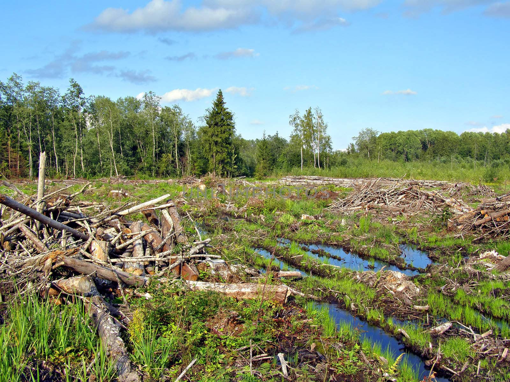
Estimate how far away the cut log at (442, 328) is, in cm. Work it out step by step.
Edge pixels: (430, 333), (452, 323)
Real size ≈ 40.5 cm
Apparent size = √((452 − 430)² + (333 − 323)²) = 24 px
Focal length ≈ 330 px
Depth = focal length × real size / apparent size = 330 × 40.5 / 24 = 556.9 cm
